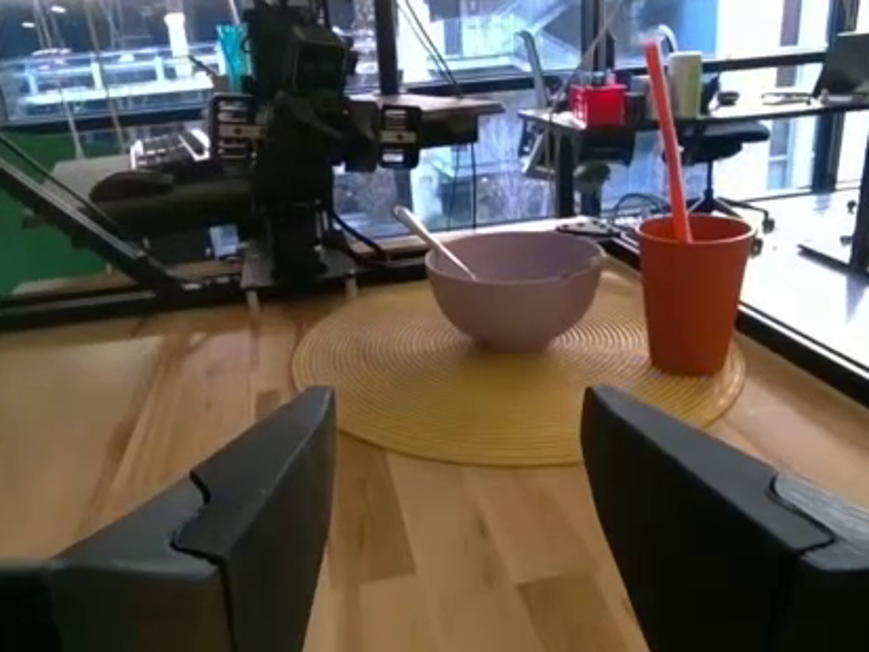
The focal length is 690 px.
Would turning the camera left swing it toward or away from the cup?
Away from.
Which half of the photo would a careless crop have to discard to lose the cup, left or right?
Right.
